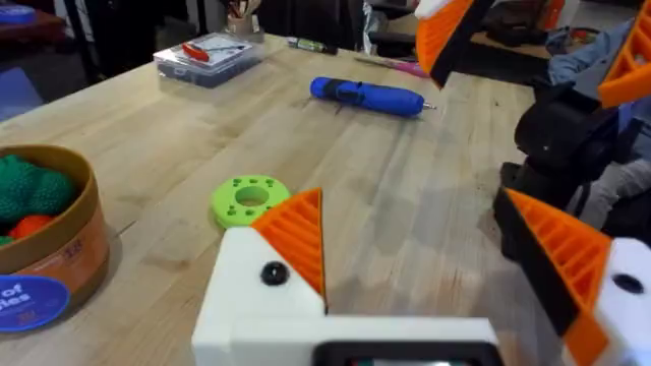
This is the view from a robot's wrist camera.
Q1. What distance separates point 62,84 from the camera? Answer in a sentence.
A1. In camera coordinates, point 62,84 has a depth of 2578 millimetres.

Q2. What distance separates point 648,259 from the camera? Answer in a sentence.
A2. In camera coordinates, point 648,259 has a depth of 114 millimetres.

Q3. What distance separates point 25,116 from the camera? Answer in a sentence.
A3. In camera coordinates, point 25,116 has a depth of 558 millimetres.

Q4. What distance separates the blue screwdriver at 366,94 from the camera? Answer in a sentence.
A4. In camera coordinates, the blue screwdriver at 366,94 has a depth of 654 millimetres.

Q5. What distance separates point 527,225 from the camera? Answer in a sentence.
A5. In camera coordinates, point 527,225 has a depth of 144 millimetres.

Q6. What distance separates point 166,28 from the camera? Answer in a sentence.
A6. In camera coordinates, point 166,28 has a depth of 2268 millimetres.

